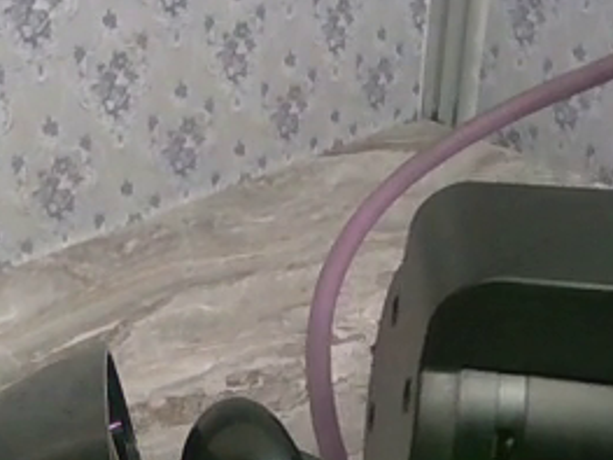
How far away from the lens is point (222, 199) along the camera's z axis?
29.45 inches

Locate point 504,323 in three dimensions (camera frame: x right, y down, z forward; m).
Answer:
(0.033, 0.016, 0.151)

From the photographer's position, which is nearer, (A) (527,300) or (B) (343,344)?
(A) (527,300)

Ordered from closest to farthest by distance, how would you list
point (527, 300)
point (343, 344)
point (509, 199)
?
point (527, 300) → point (509, 199) → point (343, 344)

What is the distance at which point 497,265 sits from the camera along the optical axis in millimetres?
153

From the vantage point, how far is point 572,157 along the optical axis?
90.0 cm

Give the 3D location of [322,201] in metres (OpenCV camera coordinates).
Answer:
(0.013, -0.021, 0.749)

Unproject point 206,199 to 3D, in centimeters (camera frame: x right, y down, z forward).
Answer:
(-8.2, -2.3, 74.9)

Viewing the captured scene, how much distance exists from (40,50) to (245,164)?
0.229 meters

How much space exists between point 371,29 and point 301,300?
351 millimetres

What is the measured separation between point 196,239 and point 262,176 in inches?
5.81

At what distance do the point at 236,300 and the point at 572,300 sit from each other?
47.6 cm

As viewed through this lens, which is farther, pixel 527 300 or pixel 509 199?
pixel 509 199

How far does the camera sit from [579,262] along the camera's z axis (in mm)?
151

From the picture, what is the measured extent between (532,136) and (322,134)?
0.700ft

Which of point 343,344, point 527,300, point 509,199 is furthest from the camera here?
point 343,344

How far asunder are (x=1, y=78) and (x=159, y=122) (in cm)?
14.3

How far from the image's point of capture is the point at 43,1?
2.049 feet

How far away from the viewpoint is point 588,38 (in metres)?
0.859

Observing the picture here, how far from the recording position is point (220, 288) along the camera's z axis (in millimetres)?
627

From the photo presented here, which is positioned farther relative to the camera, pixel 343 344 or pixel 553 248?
pixel 343 344

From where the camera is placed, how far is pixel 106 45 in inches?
26.48

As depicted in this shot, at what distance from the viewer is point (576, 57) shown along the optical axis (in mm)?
872
